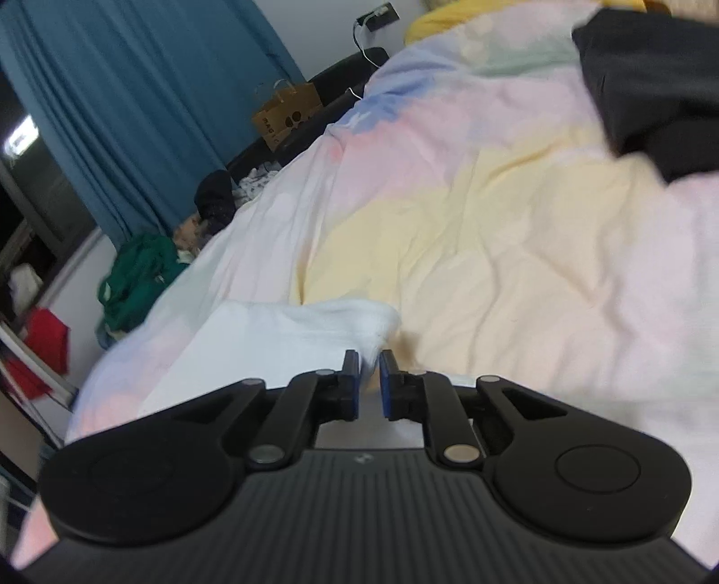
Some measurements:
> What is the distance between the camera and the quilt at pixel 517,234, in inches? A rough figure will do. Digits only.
10
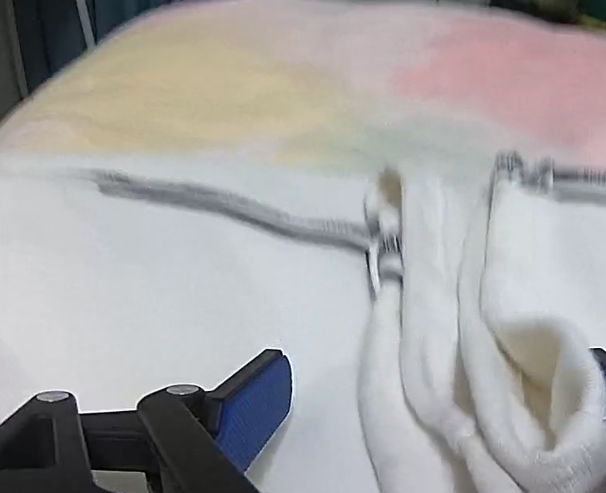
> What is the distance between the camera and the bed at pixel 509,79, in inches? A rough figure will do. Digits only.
18
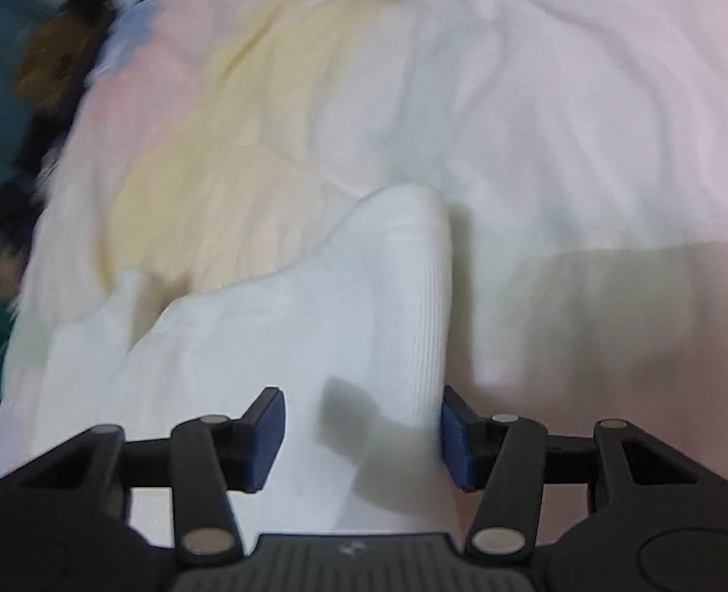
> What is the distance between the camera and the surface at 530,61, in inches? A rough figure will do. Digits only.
8
